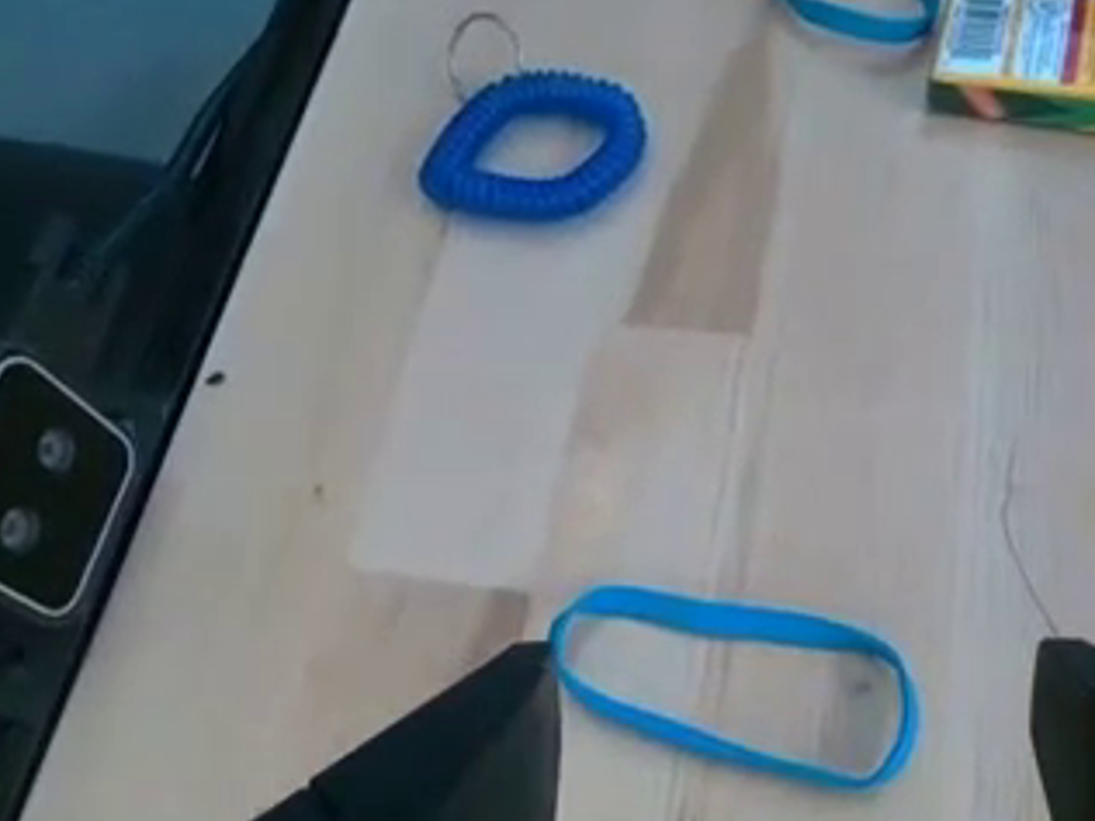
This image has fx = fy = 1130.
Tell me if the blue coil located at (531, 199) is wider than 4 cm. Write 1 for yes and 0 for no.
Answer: 1
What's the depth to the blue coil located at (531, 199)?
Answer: Approximately 0.279 m.
